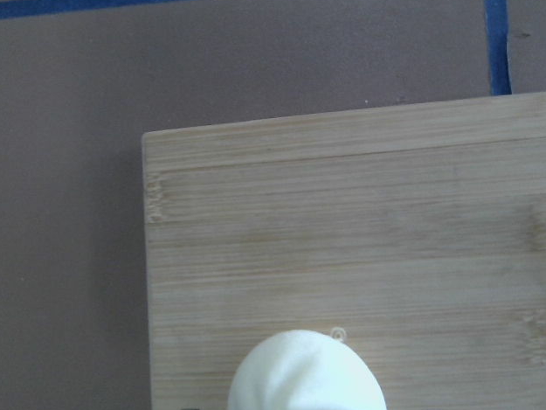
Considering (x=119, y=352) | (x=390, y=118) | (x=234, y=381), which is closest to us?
(x=234, y=381)

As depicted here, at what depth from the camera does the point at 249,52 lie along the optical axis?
0.649 ft

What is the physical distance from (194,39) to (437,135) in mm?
125

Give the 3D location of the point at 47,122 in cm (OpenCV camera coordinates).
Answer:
(-11.5, -4.2, 20.7)

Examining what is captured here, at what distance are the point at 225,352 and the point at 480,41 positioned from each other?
0.595 ft

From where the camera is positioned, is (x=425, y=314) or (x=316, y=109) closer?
(x=425, y=314)

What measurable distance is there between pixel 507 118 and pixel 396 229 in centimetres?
6.5

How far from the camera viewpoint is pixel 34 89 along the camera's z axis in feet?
0.686

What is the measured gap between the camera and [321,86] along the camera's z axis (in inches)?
7.58

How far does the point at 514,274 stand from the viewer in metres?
0.162

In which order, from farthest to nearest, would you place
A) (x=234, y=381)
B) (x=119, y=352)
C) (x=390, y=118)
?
(x=119, y=352) > (x=390, y=118) > (x=234, y=381)

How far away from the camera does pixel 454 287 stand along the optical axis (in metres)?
0.164

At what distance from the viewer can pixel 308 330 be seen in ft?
0.555

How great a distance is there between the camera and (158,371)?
175 mm

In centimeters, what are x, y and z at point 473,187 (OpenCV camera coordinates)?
(8.2, -0.7, 16.6)

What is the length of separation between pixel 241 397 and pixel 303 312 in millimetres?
42

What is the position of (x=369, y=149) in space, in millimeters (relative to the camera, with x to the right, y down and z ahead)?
(41, -24, 172)

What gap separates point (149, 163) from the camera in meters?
0.182

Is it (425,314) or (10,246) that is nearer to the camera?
(425,314)

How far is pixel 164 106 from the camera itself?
7.90 inches

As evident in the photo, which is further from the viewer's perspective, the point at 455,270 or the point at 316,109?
the point at 316,109

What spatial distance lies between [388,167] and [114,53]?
14.8 centimetres

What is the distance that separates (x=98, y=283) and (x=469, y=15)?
0.716ft
